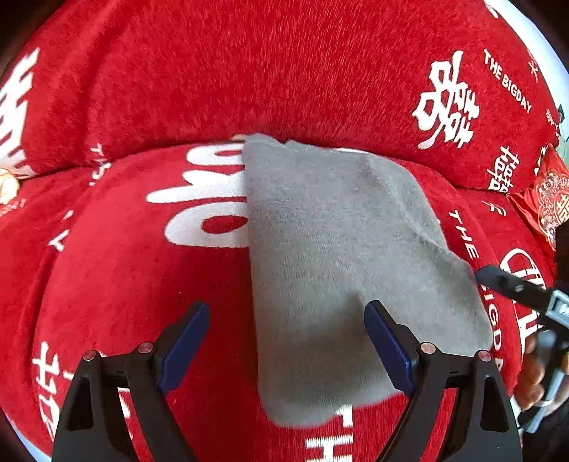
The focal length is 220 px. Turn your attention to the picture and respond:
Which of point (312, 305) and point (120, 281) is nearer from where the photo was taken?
point (312, 305)

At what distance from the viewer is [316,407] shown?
10.4cm

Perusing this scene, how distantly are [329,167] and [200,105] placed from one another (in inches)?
7.26

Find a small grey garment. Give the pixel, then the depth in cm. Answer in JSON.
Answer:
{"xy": [337, 266], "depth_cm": 15.7}

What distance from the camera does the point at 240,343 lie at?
0.152 m

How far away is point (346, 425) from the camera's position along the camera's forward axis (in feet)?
0.415

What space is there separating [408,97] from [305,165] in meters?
0.205

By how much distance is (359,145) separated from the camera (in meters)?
0.321

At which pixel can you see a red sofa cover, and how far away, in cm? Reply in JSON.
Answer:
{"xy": [124, 285], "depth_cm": 16.0}

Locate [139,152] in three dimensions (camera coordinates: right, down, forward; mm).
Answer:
(-233, -141, 268)

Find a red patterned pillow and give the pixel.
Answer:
[547,202]

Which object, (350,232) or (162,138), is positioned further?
(162,138)

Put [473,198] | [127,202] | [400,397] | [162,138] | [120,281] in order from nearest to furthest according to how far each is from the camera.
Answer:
[400,397] → [120,281] → [127,202] → [162,138] → [473,198]

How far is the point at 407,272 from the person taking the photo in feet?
0.530

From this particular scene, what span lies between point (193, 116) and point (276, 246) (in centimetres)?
22.0

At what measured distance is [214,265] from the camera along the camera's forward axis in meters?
0.187

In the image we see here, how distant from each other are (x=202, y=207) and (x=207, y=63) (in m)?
0.177

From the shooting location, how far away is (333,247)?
167 mm

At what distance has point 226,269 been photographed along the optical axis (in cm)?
18.7

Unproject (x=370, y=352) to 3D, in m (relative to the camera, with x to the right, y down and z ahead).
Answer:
(0.053, 0.071, 0.121)
